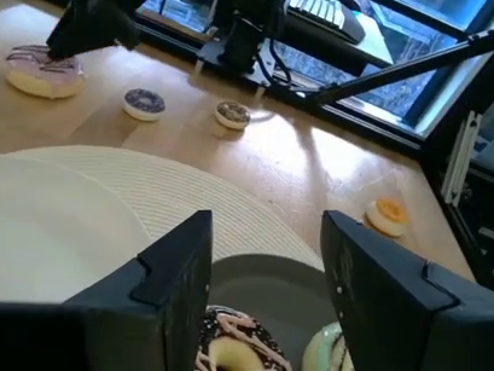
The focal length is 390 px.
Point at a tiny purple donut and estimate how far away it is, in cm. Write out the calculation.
Pixel: (141, 98)
Edges: (124, 95), (164, 105)
Span in the image = √((164 − 124)² + (105 − 95)²) = 41 px
True span ≈ 4.6 cm
Depth = focal length × true span / span in the image = 390 × 4.6 / 41 = 43.8 cm
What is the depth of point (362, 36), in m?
0.946
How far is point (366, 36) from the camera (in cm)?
98.8
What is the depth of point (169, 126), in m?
0.457
